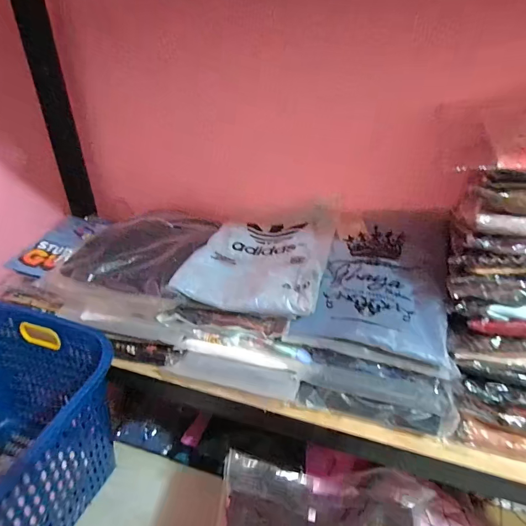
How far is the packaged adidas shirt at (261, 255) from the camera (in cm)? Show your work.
Edges: (169, 279), (321, 278)
Physical span ≈ 31.9 cm
Span in the image = √((321 − 169)² + (279 − 278)²) = 152 px
Focal length ≈ 370 px
Distance = focal length × physical span ÷ span in the image = 370 × 31.9 ÷ 152 = 77.7 cm
